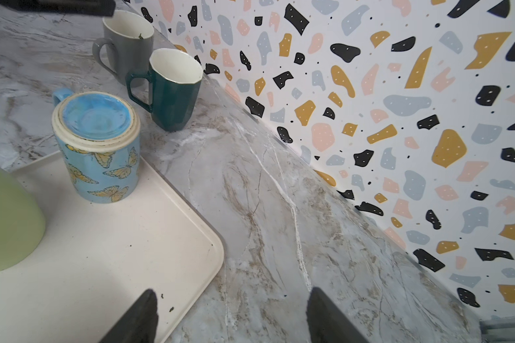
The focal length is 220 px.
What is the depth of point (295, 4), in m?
0.409
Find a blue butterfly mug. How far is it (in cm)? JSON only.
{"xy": [97, 149], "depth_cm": 23.0}
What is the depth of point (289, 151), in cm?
53.9
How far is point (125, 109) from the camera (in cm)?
25.9
